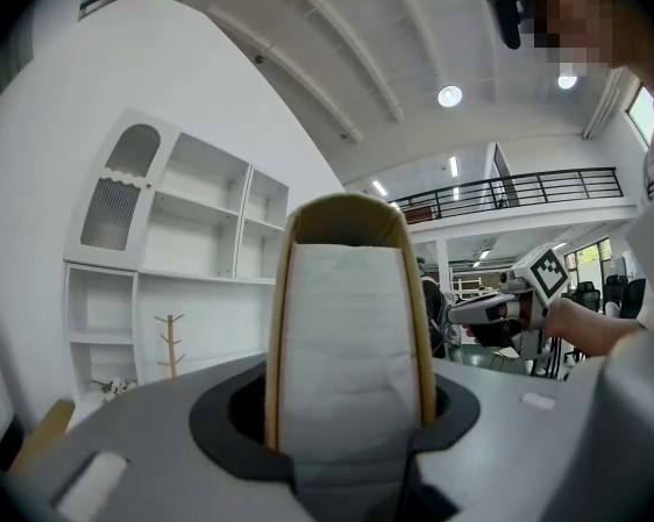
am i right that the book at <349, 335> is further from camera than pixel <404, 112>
nope
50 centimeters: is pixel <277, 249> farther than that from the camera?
yep
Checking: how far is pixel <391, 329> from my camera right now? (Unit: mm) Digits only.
66
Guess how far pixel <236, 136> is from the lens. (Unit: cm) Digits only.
99.6
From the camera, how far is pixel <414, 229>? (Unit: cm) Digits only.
369.3
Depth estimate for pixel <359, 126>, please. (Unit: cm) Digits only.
417.4
